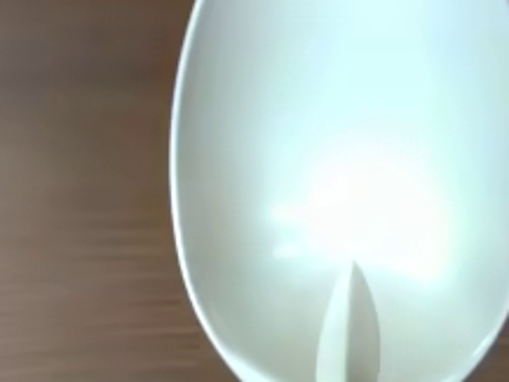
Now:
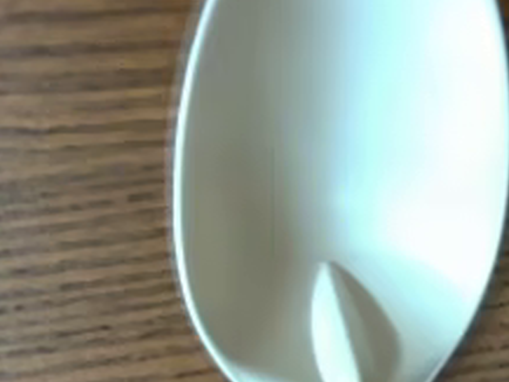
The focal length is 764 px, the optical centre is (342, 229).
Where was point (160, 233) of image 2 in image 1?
out of view
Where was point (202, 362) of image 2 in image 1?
out of view
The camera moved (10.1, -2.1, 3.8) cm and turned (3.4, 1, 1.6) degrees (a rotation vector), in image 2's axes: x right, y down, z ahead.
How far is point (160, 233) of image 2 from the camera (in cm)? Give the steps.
Match in image 1: out of view, so can't triangulate
Depth by eye ≈ 9.2 cm
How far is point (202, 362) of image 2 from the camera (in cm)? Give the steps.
Match in image 1: out of view, so can't triangulate
Depth by eye ≈ 9.5 cm
